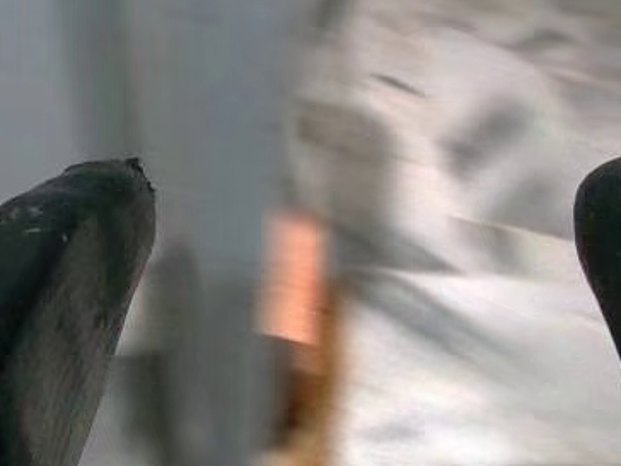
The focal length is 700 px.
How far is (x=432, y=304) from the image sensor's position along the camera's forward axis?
3.472ft

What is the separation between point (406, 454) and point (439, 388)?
0.348ft

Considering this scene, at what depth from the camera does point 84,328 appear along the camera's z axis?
0.080 metres

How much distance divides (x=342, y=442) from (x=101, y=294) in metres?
0.858

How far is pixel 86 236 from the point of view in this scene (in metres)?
0.079

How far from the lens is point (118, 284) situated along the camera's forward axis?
0.092m

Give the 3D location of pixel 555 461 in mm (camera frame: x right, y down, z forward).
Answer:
(313, 290, 915)

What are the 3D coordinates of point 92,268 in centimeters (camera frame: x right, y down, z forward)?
(-2.5, 0.4, 8.1)

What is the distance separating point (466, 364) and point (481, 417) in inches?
3.04

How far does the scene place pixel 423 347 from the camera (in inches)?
39.49

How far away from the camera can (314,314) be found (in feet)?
2.640

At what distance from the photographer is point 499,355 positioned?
3.313ft

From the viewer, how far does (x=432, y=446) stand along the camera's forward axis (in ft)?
2.986

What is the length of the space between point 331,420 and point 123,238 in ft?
2.785

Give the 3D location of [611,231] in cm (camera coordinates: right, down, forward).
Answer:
(4.0, 0.0, 9.2)

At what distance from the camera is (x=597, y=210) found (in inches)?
3.84
